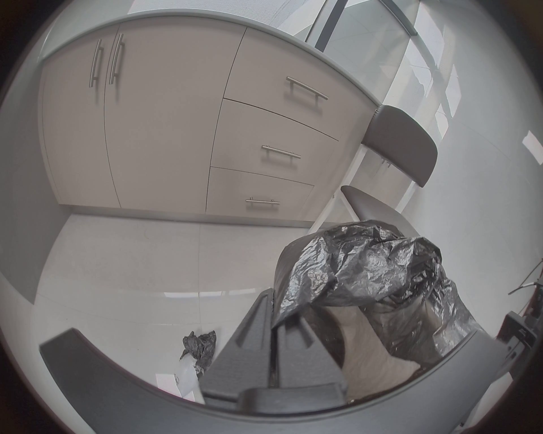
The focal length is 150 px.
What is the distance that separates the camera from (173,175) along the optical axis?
44.0 cm

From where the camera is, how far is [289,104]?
0.39m

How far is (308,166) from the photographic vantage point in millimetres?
571

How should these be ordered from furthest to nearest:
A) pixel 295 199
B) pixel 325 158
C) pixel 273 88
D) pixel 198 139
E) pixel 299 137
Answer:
1. pixel 295 199
2. pixel 325 158
3. pixel 299 137
4. pixel 198 139
5. pixel 273 88

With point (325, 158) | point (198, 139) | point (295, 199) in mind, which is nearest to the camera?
point (198, 139)

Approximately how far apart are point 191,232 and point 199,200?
0.19m

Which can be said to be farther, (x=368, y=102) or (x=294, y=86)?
(x=368, y=102)

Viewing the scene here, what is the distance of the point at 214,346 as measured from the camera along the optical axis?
11.59 inches

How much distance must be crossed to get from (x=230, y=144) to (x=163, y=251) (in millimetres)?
493

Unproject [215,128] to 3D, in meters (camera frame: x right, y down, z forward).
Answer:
(-0.168, -0.268, 0.383)

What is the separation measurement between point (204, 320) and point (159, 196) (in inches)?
18.66

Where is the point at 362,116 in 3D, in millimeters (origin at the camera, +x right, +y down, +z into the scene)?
(365, -404, 450)

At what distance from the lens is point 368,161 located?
2.067 ft

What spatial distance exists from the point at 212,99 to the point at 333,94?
38.9cm

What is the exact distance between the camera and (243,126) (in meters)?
0.40

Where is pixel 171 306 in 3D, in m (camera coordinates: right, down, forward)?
(-0.332, 0.296, 0.383)

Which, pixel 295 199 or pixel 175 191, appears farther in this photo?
pixel 295 199

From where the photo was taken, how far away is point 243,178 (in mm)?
532

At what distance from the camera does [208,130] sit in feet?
1.25

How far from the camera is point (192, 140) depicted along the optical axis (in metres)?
0.38

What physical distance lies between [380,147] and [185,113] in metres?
0.64

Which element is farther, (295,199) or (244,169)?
(295,199)

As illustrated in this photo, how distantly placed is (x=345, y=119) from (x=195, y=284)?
832mm
